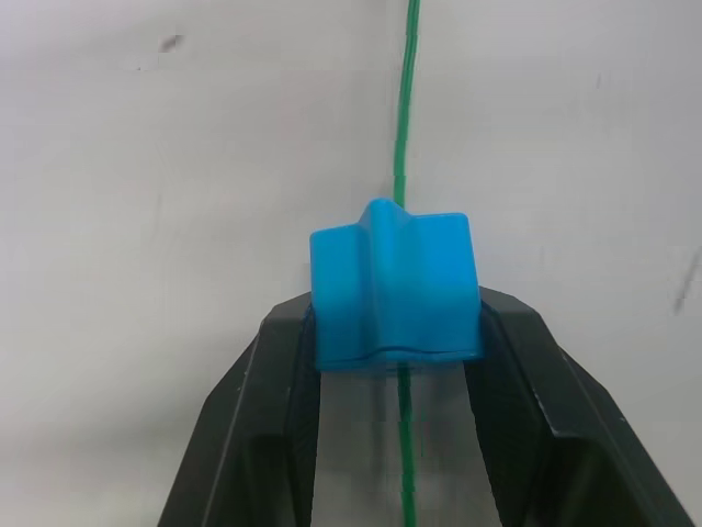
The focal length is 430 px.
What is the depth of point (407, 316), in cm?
7.5
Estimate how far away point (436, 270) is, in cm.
8.0
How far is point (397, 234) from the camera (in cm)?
8.1
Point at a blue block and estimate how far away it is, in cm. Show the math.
Location: (396, 295)
Endpoints: (312, 288), (476, 275)
Size in pixels = sqrt((476 - 312)^2 + (288 - 275)^2) = 165 px
Physical size: about 3.1 cm
Depth = focal length * physical size / size in pixels = 430 * 3.1 / 165 = 8.1 cm
